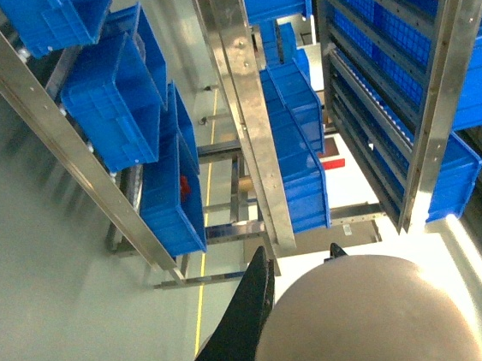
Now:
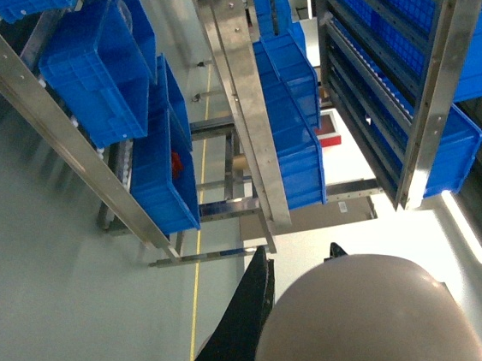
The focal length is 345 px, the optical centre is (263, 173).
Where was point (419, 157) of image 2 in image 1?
[420, 183]
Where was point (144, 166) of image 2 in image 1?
[153, 189]
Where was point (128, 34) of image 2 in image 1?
[142, 64]
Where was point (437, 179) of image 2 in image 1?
[439, 204]
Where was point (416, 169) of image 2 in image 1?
[418, 194]
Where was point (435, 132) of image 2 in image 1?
[435, 159]
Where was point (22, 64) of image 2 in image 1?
[47, 95]
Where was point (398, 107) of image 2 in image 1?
[399, 134]
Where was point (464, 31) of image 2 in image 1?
[459, 66]
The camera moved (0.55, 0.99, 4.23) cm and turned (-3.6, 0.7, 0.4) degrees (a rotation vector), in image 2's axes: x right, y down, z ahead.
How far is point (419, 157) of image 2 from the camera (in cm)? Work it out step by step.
In image 1: (420, 183)
Lens distortion: small
With the camera's turn undone = (420, 183) rotated by (3.6, -0.7, -0.4) degrees = (415, 160)
Parallax in x = 415 − 419 = -4 px, too small to triangulate
Depth ≈ 115.9 cm
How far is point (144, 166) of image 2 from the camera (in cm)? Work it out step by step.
In image 1: (153, 189)
Lens distortion: small
With the camera's turn undone = (153, 189) rotated by (3.6, -0.7, -0.4) degrees = (148, 168)
Parallax in x = 148 − 144 = 4 px, too small to triangulate
Depth ≈ 134.7 cm
